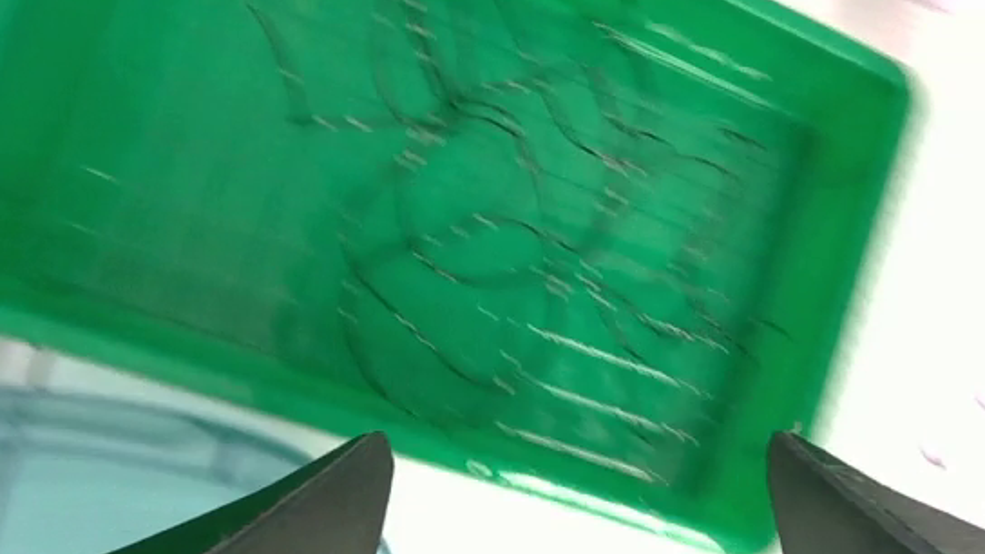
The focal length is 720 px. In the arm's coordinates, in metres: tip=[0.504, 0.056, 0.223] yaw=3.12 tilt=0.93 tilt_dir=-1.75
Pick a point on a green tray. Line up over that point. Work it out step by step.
Green tray: at (513, 198)
Spot straight below the gripper: (470, 421)
Offset right in the picture ≈ 0.021 m
Offset up in the picture ≈ 0.111 m
Picture right, in the arm's axes = (cos(yaw), sin(yaw)) = (cos(3.12), sin(3.12)) = (-1.000, 0.022)
Picture up, in the arm's axes = (-sin(yaw), cos(yaw)) = (-0.022, -1.000)
Move = offset right × picture right + offset up × picture up = 0.021 × (-1.000, 0.022) + 0.111 × (-0.022, -1.000) = (-0.023, -0.111) m
Target = tip + move = (0.504, 0.056) + (-0.023, -0.111) = (0.481, -0.055) m
Distance to move = √((-0.023)² + (-0.111)²) = 0.113 m
Lined up to begin with (within 0.02 m)? 0.113 ≥ 0.02, so no
